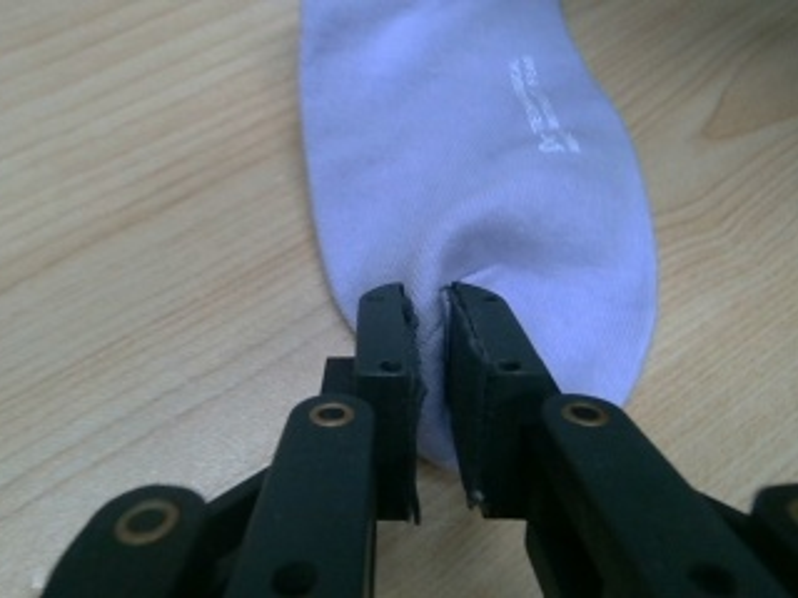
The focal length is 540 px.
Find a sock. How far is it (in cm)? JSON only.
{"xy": [475, 185], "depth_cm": 10.6}
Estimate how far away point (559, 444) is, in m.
0.064
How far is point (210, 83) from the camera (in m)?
0.147
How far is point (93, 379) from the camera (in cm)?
11.2
